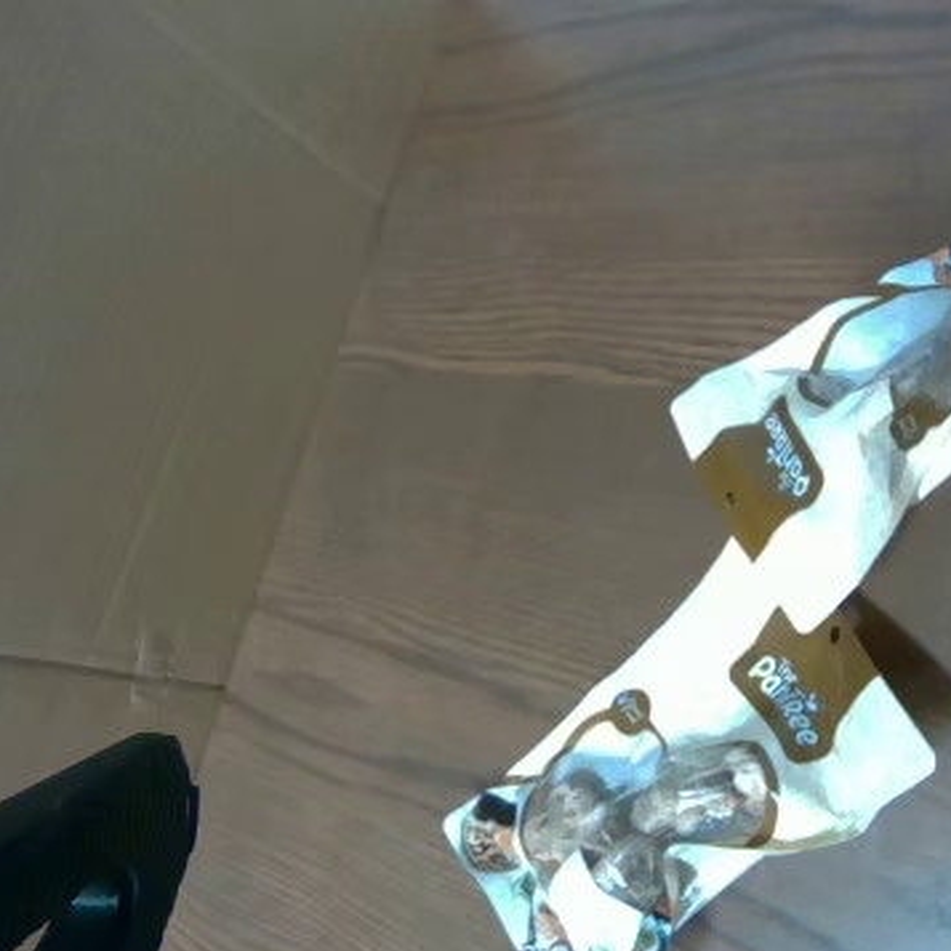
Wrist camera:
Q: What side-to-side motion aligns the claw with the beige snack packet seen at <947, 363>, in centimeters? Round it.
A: Right: 16 cm.
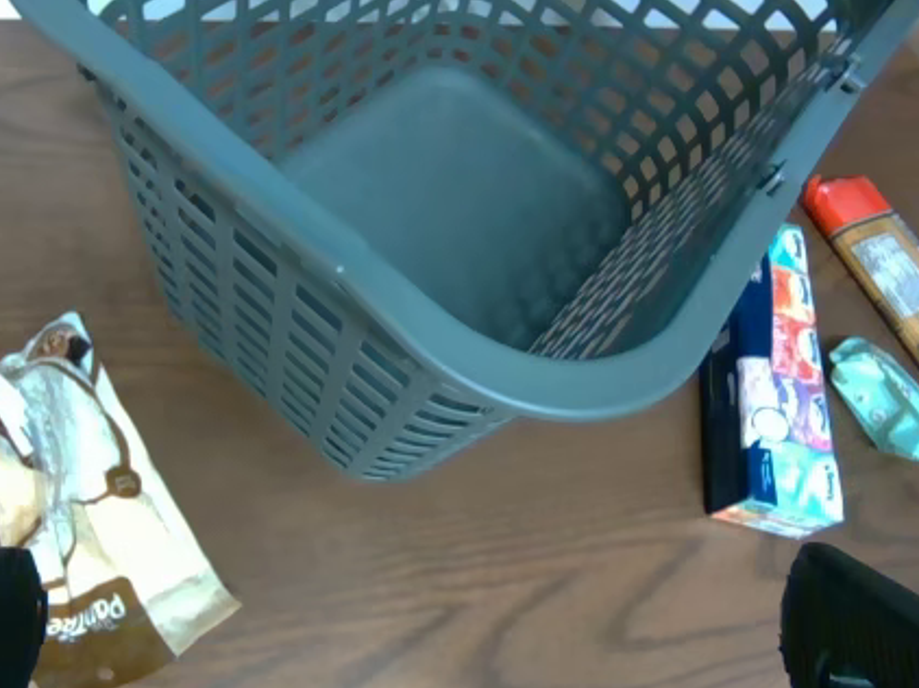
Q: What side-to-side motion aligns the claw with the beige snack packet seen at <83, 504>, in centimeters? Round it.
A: Left: 17 cm.
